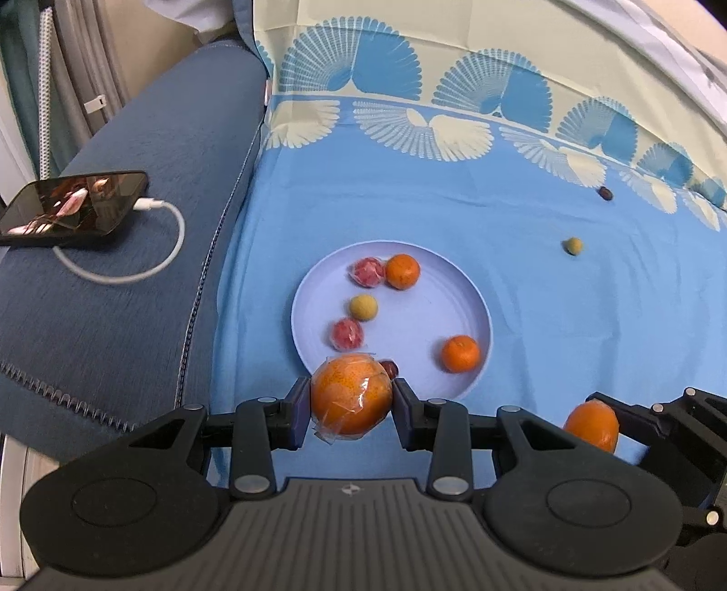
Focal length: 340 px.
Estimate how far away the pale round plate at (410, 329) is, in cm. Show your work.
Real size ≈ 20.1 cm
Edges: (296, 293), (491, 339)
Size in the image = √((491 - 296)² + (339 - 293)²) = 200 px
Depth = focal length × real size / size in the image = 340 × 20.1 / 200 = 34.2 cm
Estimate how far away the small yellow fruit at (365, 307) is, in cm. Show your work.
Real size ≈ 2.8 cm
Edges: (349, 307), (377, 307)
Size in the image = 377 - 349 = 28 px
Depth = focal length × real size / size in the image = 340 × 2.8 / 28 = 34.0 cm
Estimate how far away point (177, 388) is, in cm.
23.8
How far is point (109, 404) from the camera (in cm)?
16.8
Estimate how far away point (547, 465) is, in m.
0.060
